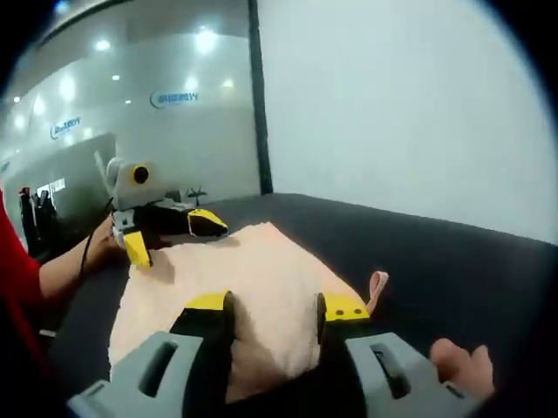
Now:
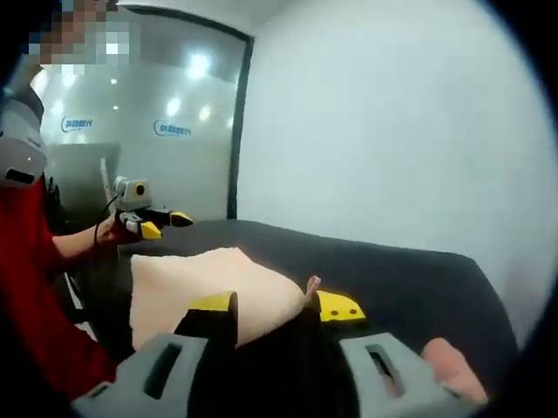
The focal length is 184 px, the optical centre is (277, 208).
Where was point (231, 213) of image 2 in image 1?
[266, 187]
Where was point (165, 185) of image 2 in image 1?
[175, 165]
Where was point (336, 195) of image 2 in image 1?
[416, 146]
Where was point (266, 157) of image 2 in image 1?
[300, 106]
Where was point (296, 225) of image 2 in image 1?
[358, 197]
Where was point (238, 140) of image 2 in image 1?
[261, 96]
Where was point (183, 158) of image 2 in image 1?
[194, 129]
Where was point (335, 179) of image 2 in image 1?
[411, 122]
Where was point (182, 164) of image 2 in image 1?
[193, 136]
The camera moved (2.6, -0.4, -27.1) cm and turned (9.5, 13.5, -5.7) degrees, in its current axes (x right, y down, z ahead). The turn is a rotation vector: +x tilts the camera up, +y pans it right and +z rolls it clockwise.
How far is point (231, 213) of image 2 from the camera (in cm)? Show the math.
Match in image 1: (266, 187)
Lens distortion: small
With the camera's turn undone = (266, 187) rotated by (-9.5, -13.5, 5.7) degrees = (222, 214)
Parallax in x = 222 - 231 = -9 px, too small to triangulate
Depth by eye ≈ 120.6 cm
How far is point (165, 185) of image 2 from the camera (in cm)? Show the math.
Match in image 1: (175, 165)
Lens distortion: too large to triangulate
Depth by eye ≈ 91.5 cm
